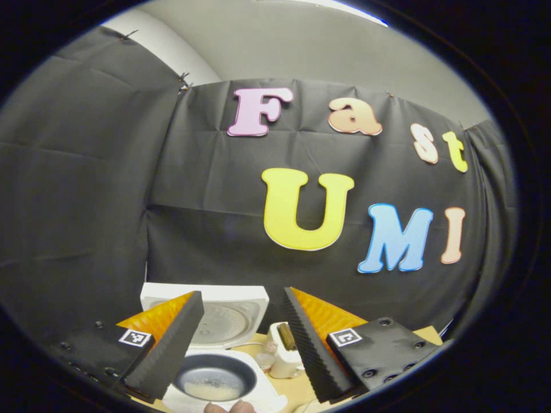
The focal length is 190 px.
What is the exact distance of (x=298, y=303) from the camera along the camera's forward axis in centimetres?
11.8

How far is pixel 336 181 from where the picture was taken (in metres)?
0.700

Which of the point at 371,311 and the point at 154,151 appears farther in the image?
the point at 154,151

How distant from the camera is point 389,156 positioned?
68.5 centimetres

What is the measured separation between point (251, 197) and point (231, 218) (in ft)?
0.433

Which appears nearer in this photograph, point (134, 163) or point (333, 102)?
point (134, 163)

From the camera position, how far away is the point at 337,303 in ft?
2.237

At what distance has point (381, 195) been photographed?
68.3cm

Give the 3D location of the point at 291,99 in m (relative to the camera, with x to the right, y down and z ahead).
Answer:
(0.106, -0.610, 0.782)

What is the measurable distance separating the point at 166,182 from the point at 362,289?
1093 mm

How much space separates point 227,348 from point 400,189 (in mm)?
928

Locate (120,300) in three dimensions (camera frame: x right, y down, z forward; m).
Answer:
(-0.697, 0.513, 0.510)

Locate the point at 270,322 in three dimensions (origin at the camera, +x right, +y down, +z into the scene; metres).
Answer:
(0.002, 0.601, 0.684)

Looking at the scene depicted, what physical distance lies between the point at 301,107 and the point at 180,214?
2.715 feet

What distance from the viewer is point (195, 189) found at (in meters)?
0.770

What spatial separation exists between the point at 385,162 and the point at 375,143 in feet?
0.355

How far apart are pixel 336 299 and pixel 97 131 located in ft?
4.234

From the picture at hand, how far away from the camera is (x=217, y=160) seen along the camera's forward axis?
0.781m

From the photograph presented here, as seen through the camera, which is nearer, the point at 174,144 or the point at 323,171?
the point at 323,171

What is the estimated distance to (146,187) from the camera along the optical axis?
72.8 centimetres

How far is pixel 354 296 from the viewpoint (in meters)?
0.674
